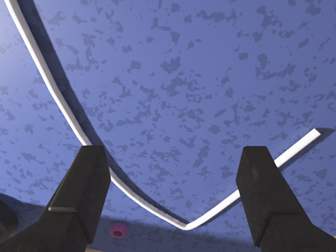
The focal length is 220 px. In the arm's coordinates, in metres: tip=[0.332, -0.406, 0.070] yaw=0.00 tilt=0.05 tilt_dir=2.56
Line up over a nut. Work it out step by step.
Nut: at (117, 228)
Going straight down, the gripper lands at: (178, 86)
Offset right in the image: about -0.063 m
Offset up in the image: about -0.163 m
Image right, in the arm's axes = (cos(yaw), sin(yaw)) = (cos(0.00), sin(0.00)) = (1.000, 0.000)
Image up, in the arm's axes = (-sin(yaw), cos(yaw)) = (0.000, 1.000)
Move = offset right * image right + offset up * image up = -0.063 * (1.000, 0.000) + (-0.163) * (0.000, 1.000) = (-0.063, -0.163) m
Goal = tip + move = (0.332, -0.406) + (-0.063, -0.163) = (0.269, -0.569) m
Length of the move = sqrt((-0.063)^2 + (-0.163)^2) = 0.175 m
Lined up to begin with (within 0.02 m)? 0.175 >= 0.02, so no
